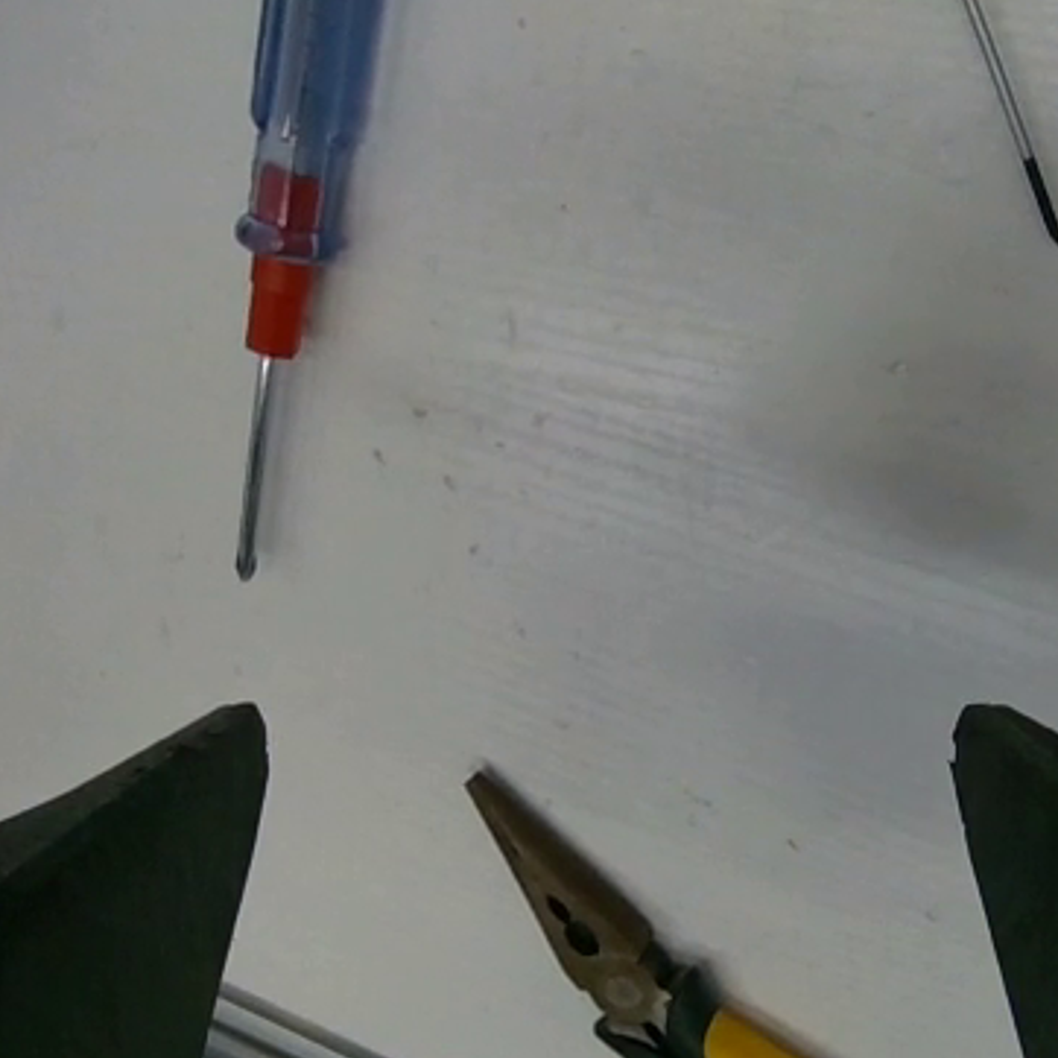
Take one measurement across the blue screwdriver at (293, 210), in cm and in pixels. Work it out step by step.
True span: about 1.9 cm
Edge pixels: (245, 204), (341, 217)
Span in the image = sqrt((341 - 245)^2 + (217 - 204)^2) = 97 px
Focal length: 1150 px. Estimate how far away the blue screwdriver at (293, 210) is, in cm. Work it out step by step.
Depth = focal length * true span / span in the image = 1150 * 1.9 / 97 = 22.5 cm
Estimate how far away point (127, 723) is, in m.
0.312
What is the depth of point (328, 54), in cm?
21.5
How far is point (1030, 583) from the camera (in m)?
0.209
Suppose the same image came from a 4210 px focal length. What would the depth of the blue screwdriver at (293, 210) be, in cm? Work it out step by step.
Depth = focal length * true span / span in the image = 4210 * 1.9 / 97 = 82.5 cm
